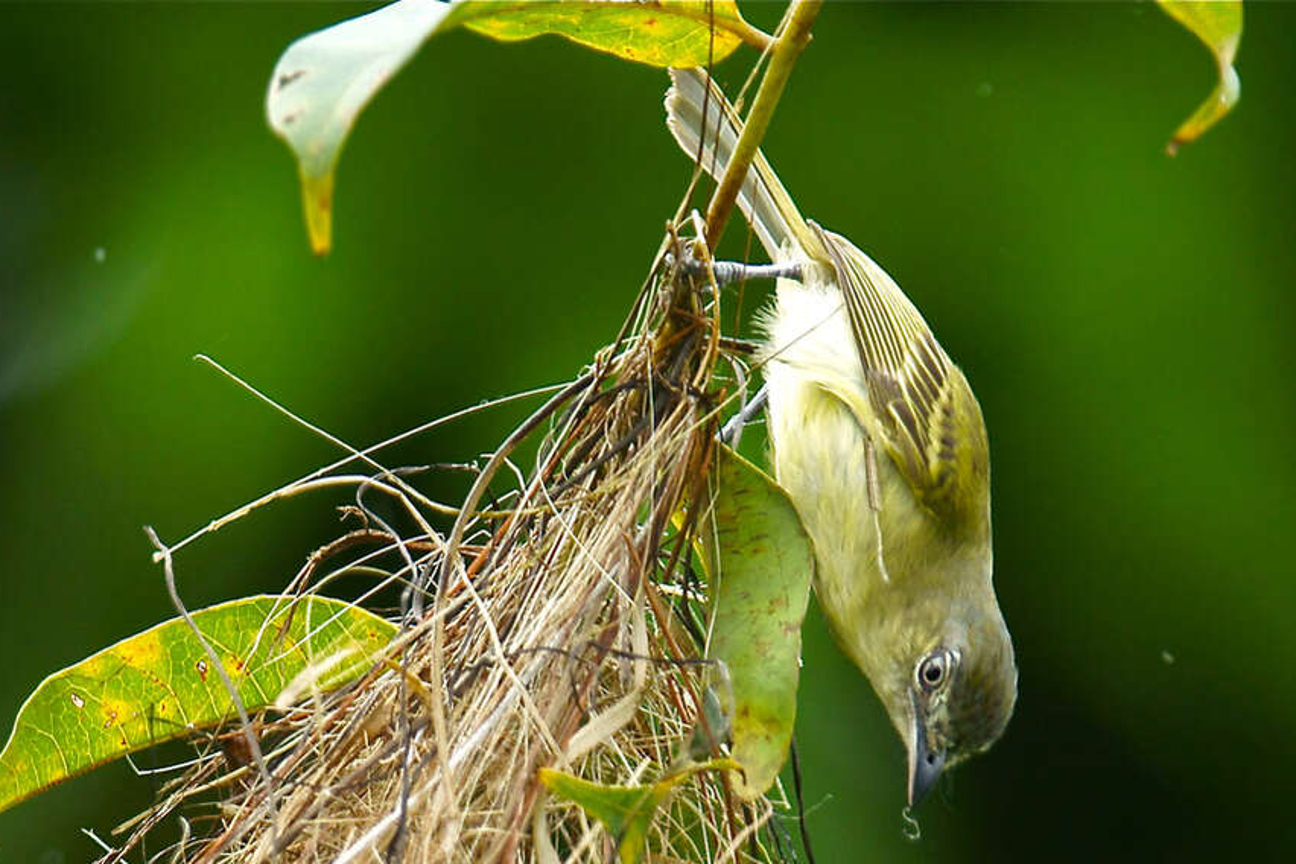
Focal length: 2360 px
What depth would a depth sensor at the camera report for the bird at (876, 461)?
Looks like 37.0 cm.

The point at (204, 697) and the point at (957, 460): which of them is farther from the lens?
The point at (957, 460).

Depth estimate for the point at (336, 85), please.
About 22.2 cm from the camera.

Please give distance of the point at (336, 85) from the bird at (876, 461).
Estimated: 16.2 cm.

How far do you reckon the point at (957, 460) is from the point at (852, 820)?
About 8.1 cm.

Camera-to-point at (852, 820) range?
Looks like 42.3 cm.

